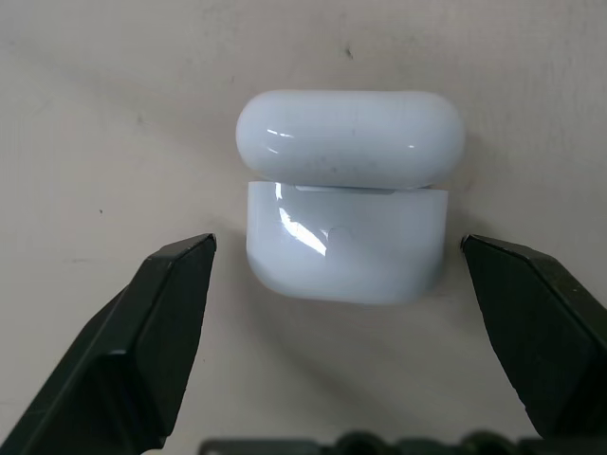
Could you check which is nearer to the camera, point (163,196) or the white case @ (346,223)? the white case @ (346,223)
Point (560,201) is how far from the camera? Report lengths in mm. approximately 94 millimeters
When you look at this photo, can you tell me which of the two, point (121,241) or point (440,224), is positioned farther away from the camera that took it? point (121,241)
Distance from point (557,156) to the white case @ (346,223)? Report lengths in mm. approximately 58 millimeters
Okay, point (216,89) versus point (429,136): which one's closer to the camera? point (429,136)
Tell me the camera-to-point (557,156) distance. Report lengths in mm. approximately 94 millimeters
